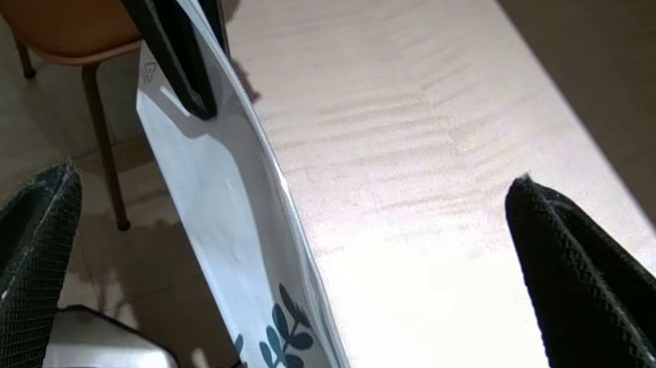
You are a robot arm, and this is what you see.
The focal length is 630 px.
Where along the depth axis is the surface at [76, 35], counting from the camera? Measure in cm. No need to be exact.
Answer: It's roughly 76 centimetres from the lens.
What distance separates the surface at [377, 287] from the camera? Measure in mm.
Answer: It's 349 millimetres away.
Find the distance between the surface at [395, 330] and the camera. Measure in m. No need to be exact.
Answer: About 0.34 metres from the camera.
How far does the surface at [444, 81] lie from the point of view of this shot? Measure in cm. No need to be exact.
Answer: That's 41 centimetres.
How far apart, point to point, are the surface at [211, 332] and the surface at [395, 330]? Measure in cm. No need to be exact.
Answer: Around 83 centimetres, point to point.
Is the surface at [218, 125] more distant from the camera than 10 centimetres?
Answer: yes
